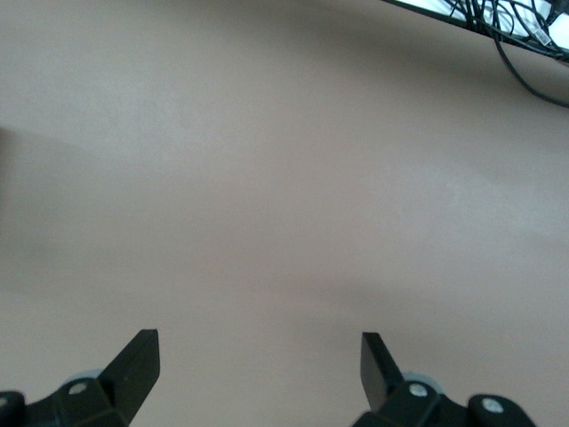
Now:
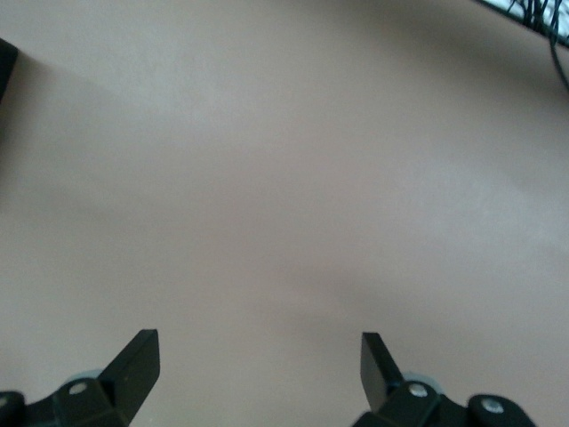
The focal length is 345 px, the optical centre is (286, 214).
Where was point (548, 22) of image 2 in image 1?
[489, 22]
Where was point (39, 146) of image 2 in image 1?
[11, 210]
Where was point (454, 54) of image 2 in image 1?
[407, 63]
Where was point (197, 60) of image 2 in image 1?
[158, 104]
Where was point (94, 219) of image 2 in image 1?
[75, 275]
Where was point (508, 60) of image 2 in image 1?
[459, 61]
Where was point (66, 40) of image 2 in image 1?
[26, 103]
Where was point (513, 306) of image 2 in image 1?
[507, 299]
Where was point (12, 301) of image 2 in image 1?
out of view
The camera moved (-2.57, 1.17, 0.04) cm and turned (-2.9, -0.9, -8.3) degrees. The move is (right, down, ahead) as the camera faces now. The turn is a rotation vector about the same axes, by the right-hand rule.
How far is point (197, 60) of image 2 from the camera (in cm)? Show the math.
In image 1: (158, 104)
Lens distortion: small
With the camera's turn undone = (158, 104) rotated by (2.9, 0.9, 8.3) degrees = (180, 68)
Parallax in x = 180 − 197 = -17 px
Pixels from centre = 180 − 286 = -106 px
Depth = (focal length × move right − pixels from centre × move ahead) ÷ parallax = (345 × (-2.57) − (-106) × 0.04) ÷ (-17) = (-886.65 − (-4.24)) ÷ (-17) = -882.41 ÷ (-17) = 51.9 cm
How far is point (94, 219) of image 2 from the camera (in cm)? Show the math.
In image 1: (75, 275)
Lens distortion: small
With the camera's turn undone = (75, 275) rotated by (2.9, 0.9, 8.3) degrees = (78, 227)
Parallax in x = 78 − 94 = -16 px
Pixels from centre = 78 − 286 = -208 px
Depth = (focal length × move right − pixels from centre × move ahead) ÷ parallax = (345 × (-2.57) − (-208) × 0.04) ÷ (-16) = (-886.65 − (-8.32)) ÷ (-16) = -878.33 ÷ (-16) = 54.9 cm
